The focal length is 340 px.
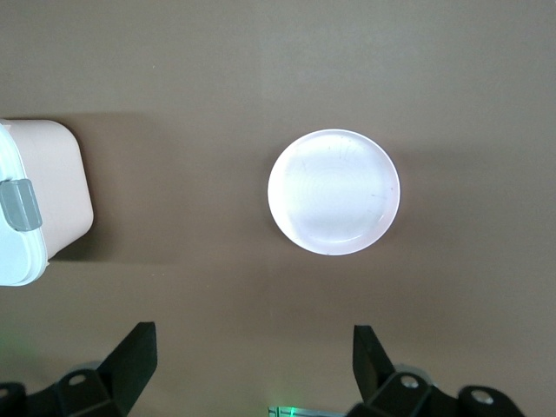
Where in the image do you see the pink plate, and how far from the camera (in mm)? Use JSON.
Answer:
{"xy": [334, 191], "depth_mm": 486}

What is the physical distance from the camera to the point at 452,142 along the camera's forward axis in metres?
0.442

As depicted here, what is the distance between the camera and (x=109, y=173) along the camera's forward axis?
1.794 feet

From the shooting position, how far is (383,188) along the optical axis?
0.469 m

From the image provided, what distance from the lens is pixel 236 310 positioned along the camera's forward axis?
0.586 m

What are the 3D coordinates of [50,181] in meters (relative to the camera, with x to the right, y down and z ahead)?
(-0.314, -0.040, 0.457)

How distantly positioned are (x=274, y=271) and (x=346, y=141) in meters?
0.235

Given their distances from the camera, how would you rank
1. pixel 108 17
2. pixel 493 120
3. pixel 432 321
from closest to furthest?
pixel 493 120
pixel 108 17
pixel 432 321

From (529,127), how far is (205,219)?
468 millimetres

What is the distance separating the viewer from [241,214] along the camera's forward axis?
0.528 meters

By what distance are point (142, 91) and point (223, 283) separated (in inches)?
12.97

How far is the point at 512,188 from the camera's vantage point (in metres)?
0.446

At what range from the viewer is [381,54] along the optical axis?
42.5 cm

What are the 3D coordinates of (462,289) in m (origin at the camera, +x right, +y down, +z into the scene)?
(0.274, 0.120, 0.501)

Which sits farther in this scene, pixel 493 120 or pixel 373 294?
pixel 373 294

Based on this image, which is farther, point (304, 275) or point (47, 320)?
point (47, 320)

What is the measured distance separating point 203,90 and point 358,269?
0.352 metres

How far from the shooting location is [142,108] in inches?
19.80
